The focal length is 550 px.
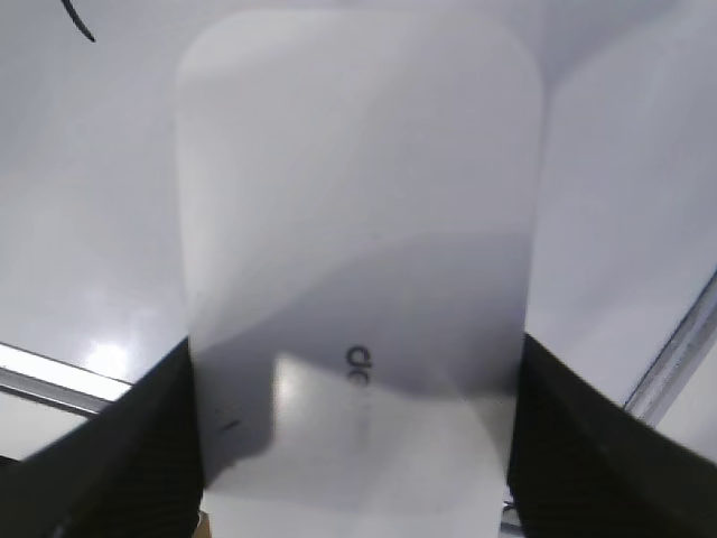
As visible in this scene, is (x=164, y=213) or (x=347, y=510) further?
(x=164, y=213)

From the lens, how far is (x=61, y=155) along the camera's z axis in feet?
0.641

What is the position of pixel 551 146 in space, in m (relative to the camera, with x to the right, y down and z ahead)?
(0.074, -0.040, 0.213)

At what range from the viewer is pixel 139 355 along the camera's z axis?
224 mm

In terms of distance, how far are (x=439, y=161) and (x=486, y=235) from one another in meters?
0.015

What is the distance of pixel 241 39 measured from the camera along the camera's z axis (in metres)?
0.082

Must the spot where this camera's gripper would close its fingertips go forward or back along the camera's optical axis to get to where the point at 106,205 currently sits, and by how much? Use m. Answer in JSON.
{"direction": "forward", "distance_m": 0.082}

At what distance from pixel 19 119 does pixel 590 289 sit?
0.750ft

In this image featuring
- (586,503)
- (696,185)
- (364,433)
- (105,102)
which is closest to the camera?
(586,503)

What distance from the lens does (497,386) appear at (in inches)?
3.93

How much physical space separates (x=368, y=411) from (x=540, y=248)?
0.491ft

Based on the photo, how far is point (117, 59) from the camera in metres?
0.188

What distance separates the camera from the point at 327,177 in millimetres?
88

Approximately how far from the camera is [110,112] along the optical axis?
19.3 centimetres

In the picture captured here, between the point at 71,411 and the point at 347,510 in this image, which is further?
the point at 71,411

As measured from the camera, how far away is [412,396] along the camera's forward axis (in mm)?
99

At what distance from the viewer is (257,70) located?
0.083 m

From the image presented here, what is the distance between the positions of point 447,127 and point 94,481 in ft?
0.225

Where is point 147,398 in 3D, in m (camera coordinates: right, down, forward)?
(-0.034, 0.024, 0.088)

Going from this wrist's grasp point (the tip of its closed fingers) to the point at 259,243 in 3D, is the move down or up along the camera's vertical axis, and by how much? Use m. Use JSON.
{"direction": "up", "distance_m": 0.026}

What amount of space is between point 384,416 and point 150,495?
0.132 feet

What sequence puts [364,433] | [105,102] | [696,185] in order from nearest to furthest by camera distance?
[364,433]
[105,102]
[696,185]

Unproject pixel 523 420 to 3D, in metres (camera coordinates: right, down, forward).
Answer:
(0.030, 0.031, 0.101)

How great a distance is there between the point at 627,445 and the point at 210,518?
0.256ft

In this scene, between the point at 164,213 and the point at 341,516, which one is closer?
the point at 341,516

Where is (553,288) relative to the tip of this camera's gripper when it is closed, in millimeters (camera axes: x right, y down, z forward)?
(83, -8, 113)

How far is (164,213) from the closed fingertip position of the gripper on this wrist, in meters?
0.119
